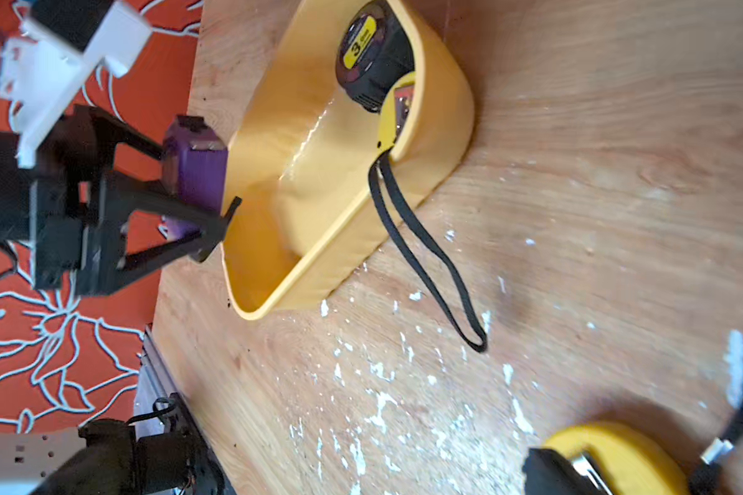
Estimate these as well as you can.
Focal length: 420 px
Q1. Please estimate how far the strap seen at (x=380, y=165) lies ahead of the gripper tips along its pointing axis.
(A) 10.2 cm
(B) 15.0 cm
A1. B

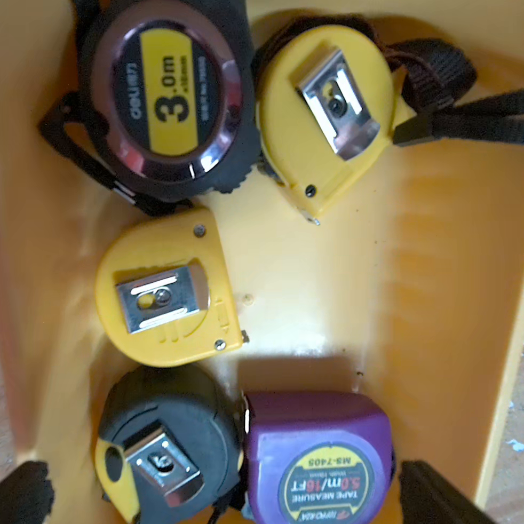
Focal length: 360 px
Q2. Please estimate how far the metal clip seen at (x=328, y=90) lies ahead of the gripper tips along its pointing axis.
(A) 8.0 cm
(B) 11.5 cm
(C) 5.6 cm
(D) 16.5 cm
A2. A

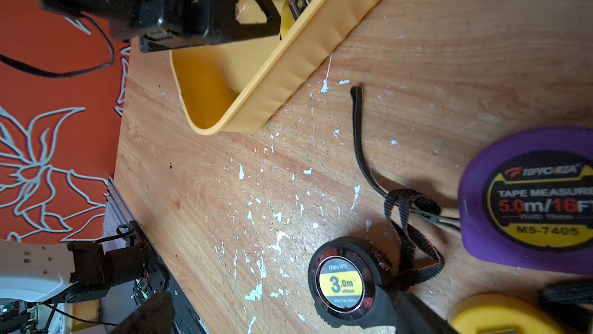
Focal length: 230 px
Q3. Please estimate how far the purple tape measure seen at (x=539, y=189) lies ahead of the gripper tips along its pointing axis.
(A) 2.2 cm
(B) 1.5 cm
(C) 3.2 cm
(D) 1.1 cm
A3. C

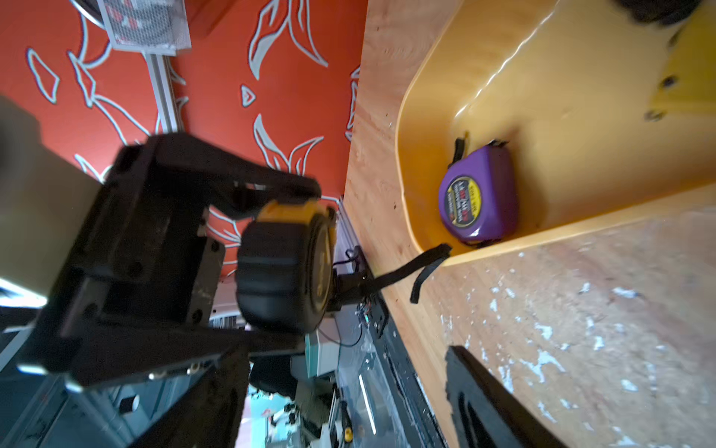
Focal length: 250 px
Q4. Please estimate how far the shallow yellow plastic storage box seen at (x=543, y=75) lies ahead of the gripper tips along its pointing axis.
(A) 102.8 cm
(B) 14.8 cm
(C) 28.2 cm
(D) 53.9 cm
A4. B

